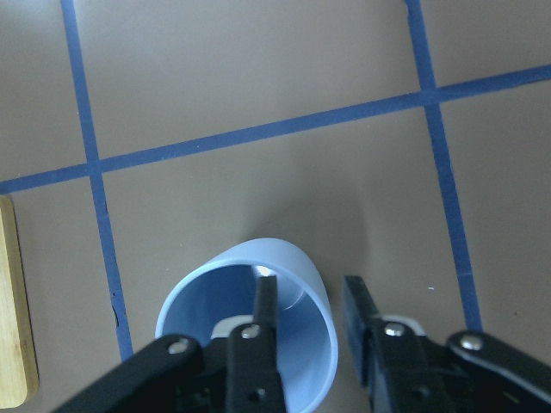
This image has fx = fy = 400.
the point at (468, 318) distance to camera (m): 0.26
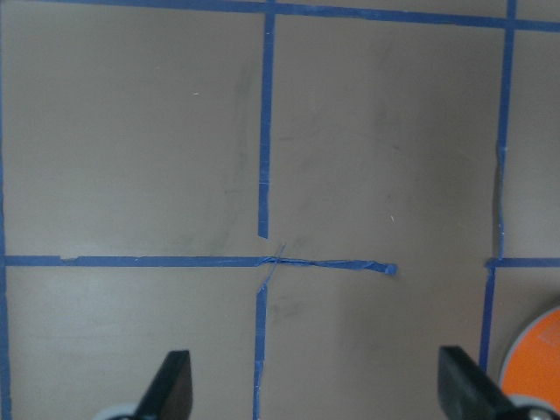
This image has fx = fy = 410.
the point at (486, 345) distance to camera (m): 0.42
